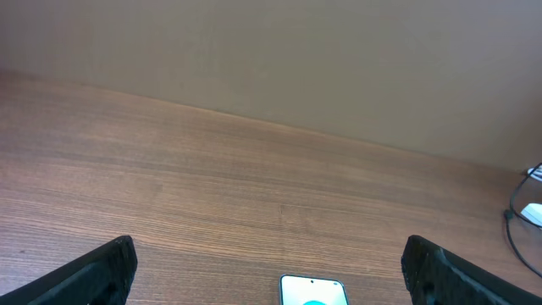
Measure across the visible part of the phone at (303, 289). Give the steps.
True span ≈ 6.9 cm
Opposite edges: (279, 289), (345, 289)
Span in pixels = 345 − 279 = 66 px
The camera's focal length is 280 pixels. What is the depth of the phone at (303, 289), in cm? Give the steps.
Depth = focal length × true span ÷ span in pixels = 280 × 6.9 ÷ 66 = 29.3 cm
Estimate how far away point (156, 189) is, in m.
0.356
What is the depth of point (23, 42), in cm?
52.1
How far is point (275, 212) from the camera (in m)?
0.373
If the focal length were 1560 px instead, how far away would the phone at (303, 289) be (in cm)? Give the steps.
Depth = focal length × true span ÷ span in pixels = 1560 × 6.9 ÷ 66 = 163.1 cm
